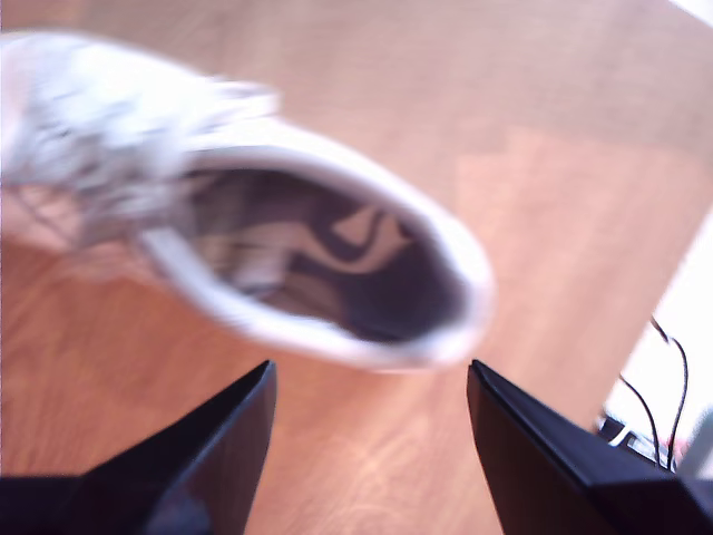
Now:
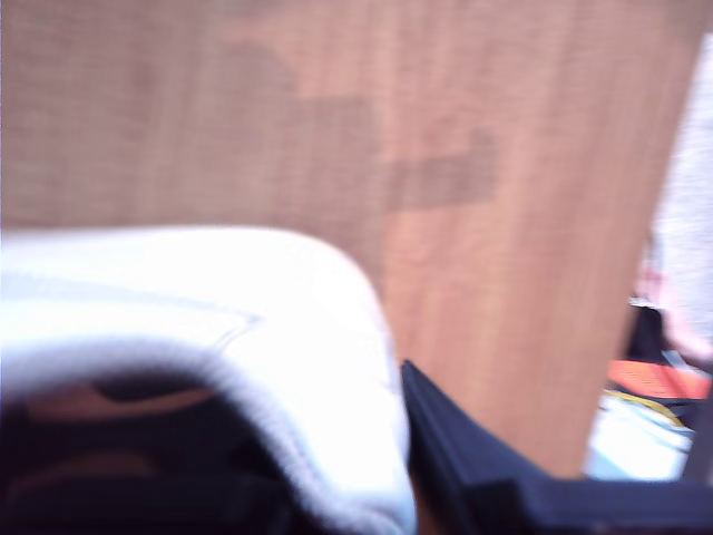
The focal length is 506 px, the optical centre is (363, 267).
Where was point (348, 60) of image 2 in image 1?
[495, 157]
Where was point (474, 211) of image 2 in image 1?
[542, 263]
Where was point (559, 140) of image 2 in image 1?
[606, 239]
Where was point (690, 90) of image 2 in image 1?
[697, 235]
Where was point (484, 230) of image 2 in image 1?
[545, 276]
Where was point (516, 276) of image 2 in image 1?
[557, 312]
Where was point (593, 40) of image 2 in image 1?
[641, 188]
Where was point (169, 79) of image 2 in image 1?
[400, 139]
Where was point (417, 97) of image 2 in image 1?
[527, 188]
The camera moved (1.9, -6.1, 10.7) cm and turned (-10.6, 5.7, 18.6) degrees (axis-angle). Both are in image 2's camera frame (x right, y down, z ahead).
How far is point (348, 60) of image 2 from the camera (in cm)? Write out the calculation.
In image 1: (495, 157)
Lens distortion: small
With the camera's turn undone = (495, 157) rotated by (10.6, -5.7, -18.6) degrees = (391, 27)
Disparity in x = 391 − 348 = 43 px
Pixels from centre = 391 − 363 = 28 px
Depth = (focal length × move right − pixels from centre × move ahead) / disparity = (506 × 1.9 − 28 × 10.7) / 43 = (961.4 − 299.6) / 43 = 661.8 / 43 = 15.4 cm
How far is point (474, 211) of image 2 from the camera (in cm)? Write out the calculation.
In image 1: (542, 263)
Lens distortion: small
With the camera's turn undone = (542, 263) rotated by (10.6, -5.7, -18.6) degrees = (466, 122)
Disparity in y = 122 − 211 = -89 px
Pixels from centre = 122 − 267 = -145 px
Depth = (focal length × move down − pixels from centre × move ahead) / disparity = (506 × (-6.1) − (-145) × 10.7) / (-89) = (-3086.6 − (-1551.5)) / (-89) = -1535.1 / (-89) = 17.2 cm
